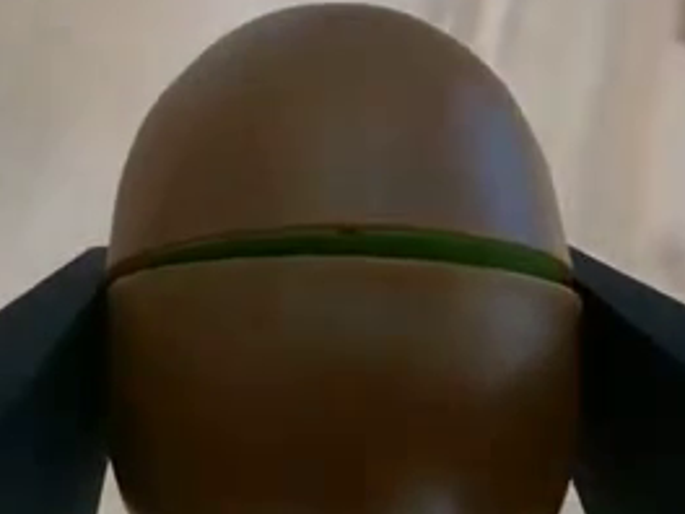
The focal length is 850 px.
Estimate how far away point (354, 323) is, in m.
0.08
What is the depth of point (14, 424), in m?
0.07
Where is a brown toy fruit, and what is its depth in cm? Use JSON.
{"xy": [348, 307], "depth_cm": 7.6}
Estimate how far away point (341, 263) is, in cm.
7.7
